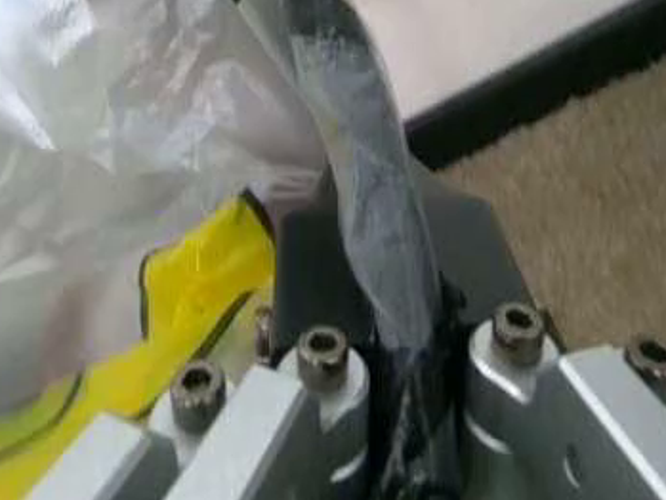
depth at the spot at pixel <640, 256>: 43.0 cm
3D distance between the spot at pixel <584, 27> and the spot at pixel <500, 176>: 10.4 cm
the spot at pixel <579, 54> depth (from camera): 47.4 cm
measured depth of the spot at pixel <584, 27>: 46.4 cm
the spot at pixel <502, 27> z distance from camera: 45.5 cm
